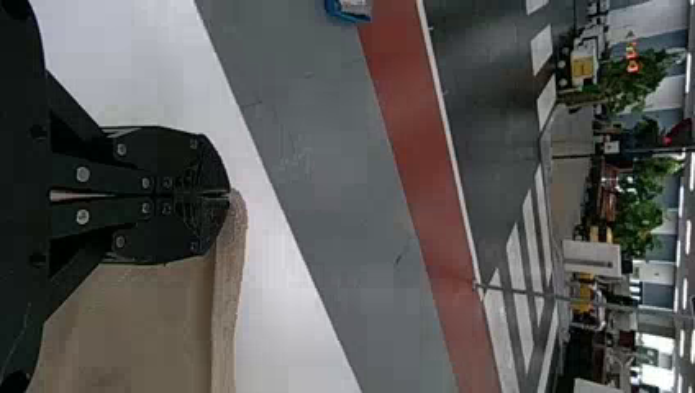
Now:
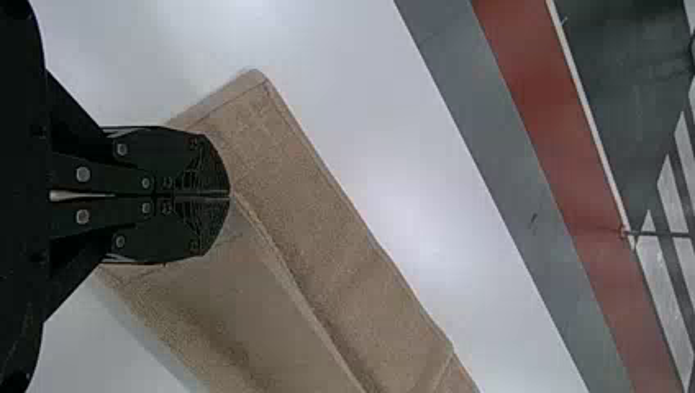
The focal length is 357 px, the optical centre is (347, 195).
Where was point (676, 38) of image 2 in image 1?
[529, 132]
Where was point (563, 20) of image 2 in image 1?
[444, 92]
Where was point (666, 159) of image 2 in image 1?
[514, 225]
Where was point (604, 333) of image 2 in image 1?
[449, 376]
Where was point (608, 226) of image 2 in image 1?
[463, 277]
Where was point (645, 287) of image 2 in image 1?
[487, 336]
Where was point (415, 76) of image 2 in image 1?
[206, 74]
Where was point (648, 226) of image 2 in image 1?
[495, 281]
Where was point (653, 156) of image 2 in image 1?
[504, 221]
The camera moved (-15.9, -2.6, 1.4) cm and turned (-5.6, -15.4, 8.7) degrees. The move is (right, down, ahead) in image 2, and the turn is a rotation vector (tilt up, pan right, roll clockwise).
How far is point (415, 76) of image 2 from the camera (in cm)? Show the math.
Same point in image 1: (206, 74)
Lens distortion: small
With the camera's turn undone = (206, 74) rotated by (5.6, 15.4, -8.7) degrees = (287, 59)
Shift in x = 287 - 415 = -128 px
Pixels from centre = 287 - 347 = -60 px
Depth = (focal length * move right - pixels from centre * move ahead) / shift = (357 * (-15.9) - (-60) * 1.4) / (-128) = (-5676.3 - (-84)) / (-128) = -5592.3 / (-128) = 43.7 cm
